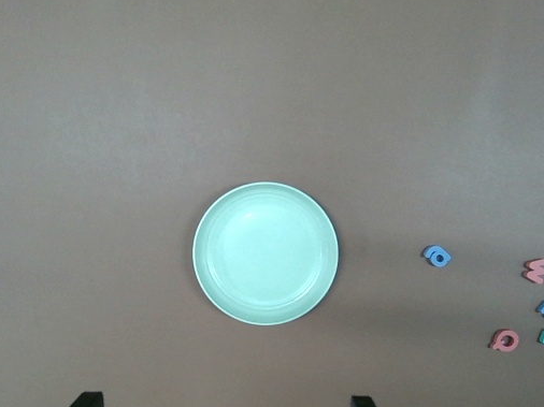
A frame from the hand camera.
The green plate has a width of 7.9 in.
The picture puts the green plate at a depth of 23.4 in.
